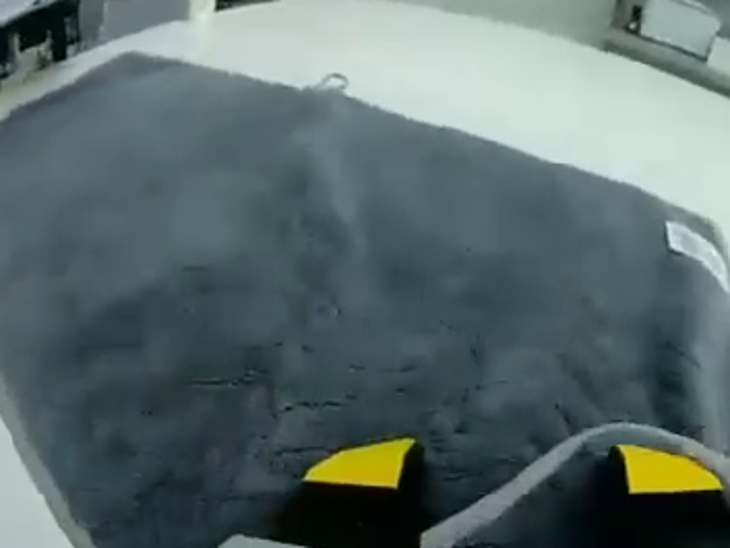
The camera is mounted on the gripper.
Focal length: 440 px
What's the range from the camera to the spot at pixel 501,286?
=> Relative to the camera, the spot at pixel 501,286 sits at a depth of 0.179 m.
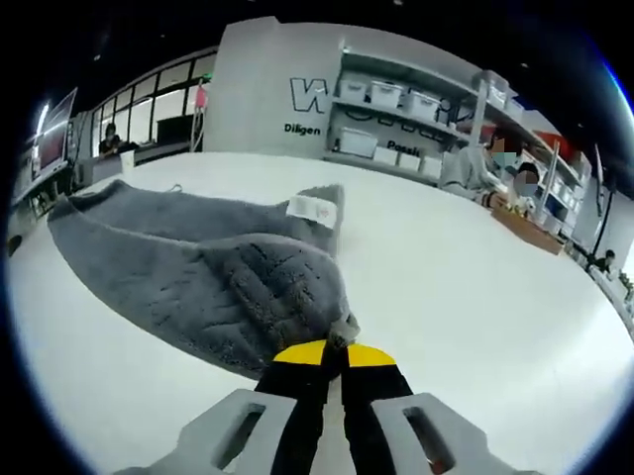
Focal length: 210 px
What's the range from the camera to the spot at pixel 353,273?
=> Relative to the camera, the spot at pixel 353,273 sits at a depth of 0.207 m.
